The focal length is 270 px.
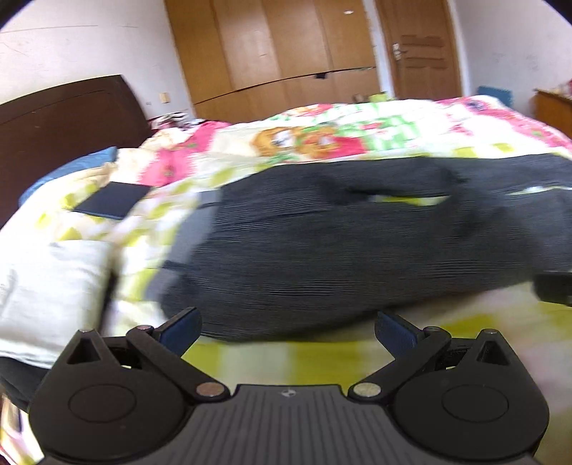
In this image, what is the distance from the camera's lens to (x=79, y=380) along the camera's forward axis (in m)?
0.049

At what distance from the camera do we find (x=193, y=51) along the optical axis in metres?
1.761

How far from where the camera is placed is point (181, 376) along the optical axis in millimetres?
63

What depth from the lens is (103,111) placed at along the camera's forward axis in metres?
0.912

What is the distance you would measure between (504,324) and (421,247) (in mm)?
112

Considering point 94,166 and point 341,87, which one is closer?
point 94,166

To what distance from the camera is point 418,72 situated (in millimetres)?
2141

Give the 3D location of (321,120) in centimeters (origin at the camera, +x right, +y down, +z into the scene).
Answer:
(13.0, -47.7, 92.3)

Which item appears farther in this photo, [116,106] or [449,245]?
[116,106]

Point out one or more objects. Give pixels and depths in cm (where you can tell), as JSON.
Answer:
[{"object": "white pillow", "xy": [46, 289]}, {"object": "yellow-checked bedspread", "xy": [304, 357], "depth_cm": 18.4}, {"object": "dark grey checked pants", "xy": [358, 250], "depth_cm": 25.7}]

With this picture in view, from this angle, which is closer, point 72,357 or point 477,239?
point 72,357

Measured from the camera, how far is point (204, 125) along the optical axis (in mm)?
1213

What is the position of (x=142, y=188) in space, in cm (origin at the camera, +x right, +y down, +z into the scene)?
(-42.7, -17.2, 69.0)

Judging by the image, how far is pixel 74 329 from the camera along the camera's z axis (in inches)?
8.17

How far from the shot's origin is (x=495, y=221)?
0.218 metres

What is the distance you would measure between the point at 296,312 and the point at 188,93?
247.4 cm

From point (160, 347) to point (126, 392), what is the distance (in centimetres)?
2.7

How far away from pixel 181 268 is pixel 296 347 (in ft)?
0.552
